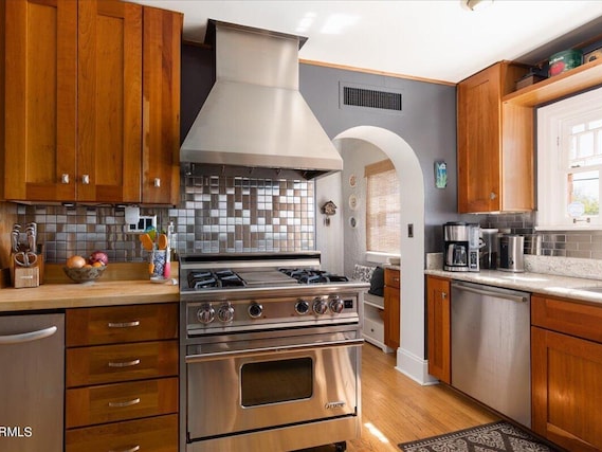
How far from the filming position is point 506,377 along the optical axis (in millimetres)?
2306

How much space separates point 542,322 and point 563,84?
1.55 m

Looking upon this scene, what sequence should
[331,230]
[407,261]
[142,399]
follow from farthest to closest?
[331,230] > [407,261] > [142,399]

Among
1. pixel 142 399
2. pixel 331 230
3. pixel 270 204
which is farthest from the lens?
pixel 331 230

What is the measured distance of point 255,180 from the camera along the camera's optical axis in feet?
8.53

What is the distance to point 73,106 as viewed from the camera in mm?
1908

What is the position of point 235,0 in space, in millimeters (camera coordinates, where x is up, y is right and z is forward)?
(1231, -359, 2007)

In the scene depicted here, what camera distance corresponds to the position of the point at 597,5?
2078mm

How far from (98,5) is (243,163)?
114cm

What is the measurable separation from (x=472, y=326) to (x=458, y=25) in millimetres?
1945

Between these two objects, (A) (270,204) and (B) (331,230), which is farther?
(B) (331,230)

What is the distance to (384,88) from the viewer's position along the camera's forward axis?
293 cm

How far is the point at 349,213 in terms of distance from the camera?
5.23 meters

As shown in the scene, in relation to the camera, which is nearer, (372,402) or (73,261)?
(73,261)

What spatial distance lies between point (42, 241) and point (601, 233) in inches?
138

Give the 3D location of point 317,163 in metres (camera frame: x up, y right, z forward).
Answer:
(0.36, 0.10, 2.14)

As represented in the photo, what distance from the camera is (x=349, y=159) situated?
211 inches

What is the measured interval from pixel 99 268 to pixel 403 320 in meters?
2.46

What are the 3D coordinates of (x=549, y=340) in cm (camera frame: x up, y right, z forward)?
(-62, 136, 204)

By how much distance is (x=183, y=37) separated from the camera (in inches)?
94.2

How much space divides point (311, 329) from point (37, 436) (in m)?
1.30

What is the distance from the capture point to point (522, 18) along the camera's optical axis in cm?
219

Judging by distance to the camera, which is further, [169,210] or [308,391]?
[169,210]
